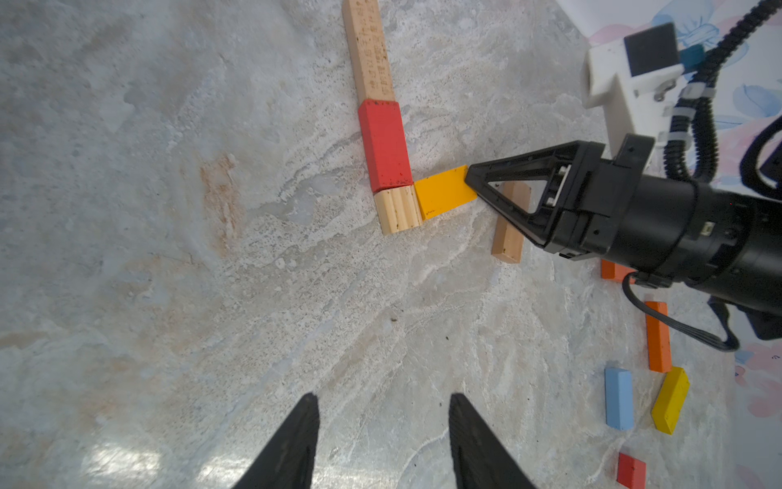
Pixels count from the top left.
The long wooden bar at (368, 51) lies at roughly 0.200 metres from the camera.
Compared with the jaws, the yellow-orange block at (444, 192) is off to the right.
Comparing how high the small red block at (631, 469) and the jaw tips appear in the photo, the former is lower.
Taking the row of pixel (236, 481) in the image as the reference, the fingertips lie above it.
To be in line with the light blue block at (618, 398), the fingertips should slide 0.272 metres right.
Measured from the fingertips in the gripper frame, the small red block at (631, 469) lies 0.287 metres right, 0.271 metres down and 0.113 metres forward.
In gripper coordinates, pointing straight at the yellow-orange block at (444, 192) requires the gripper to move up.
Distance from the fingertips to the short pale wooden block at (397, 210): 0.131 metres.
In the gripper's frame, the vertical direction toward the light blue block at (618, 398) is down.
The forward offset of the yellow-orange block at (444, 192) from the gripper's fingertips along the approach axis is 0.155 metres.
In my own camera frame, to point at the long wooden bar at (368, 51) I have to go up.
